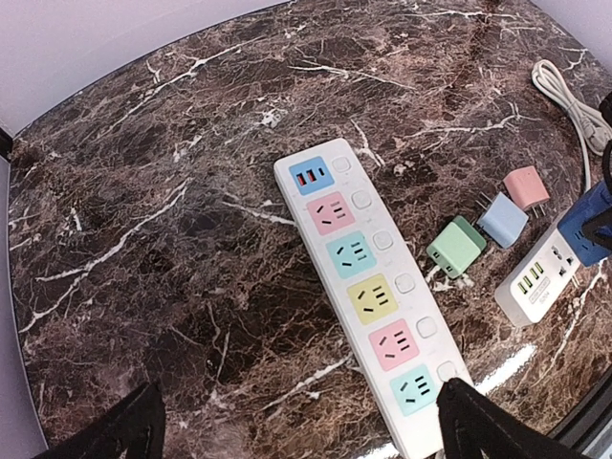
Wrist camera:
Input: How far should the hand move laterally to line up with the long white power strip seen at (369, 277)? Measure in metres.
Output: 0.056 m right.
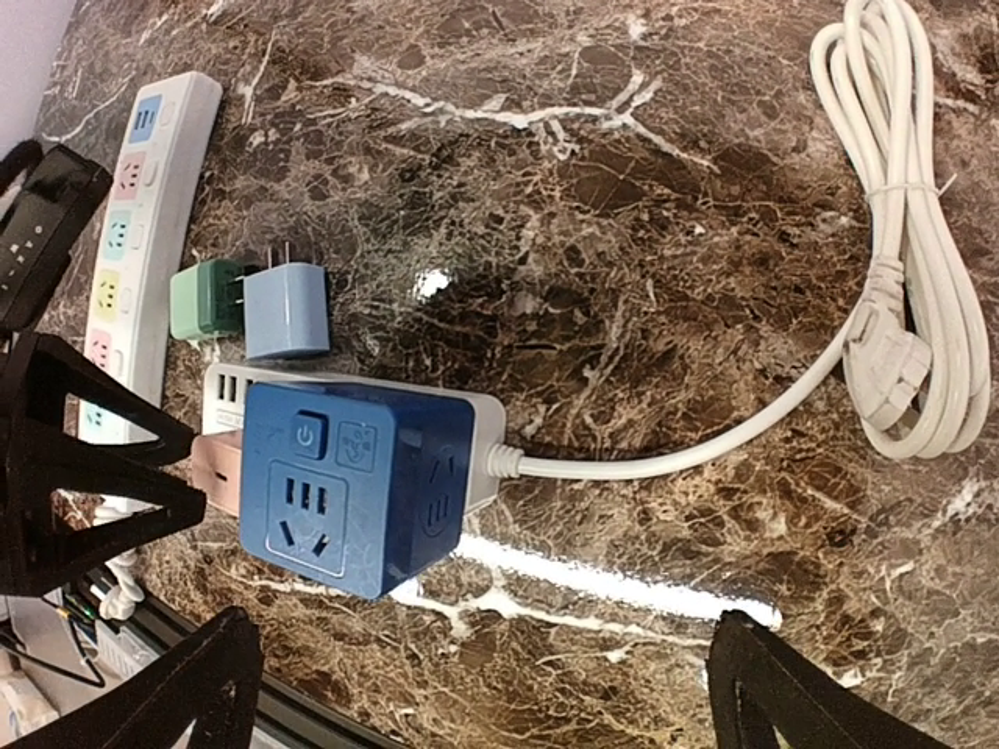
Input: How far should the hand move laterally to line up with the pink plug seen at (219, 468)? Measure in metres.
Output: 0.103 m left.
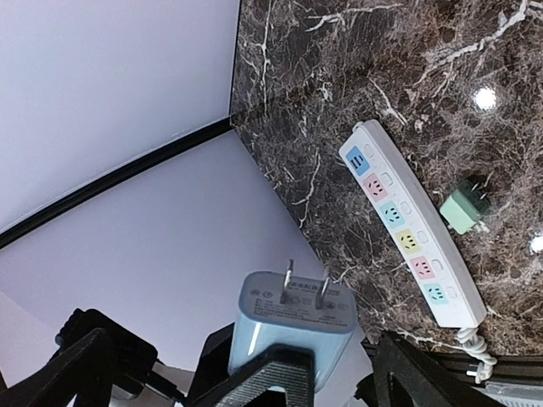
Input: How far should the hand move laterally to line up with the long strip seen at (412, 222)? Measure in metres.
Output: 0.204 m right.
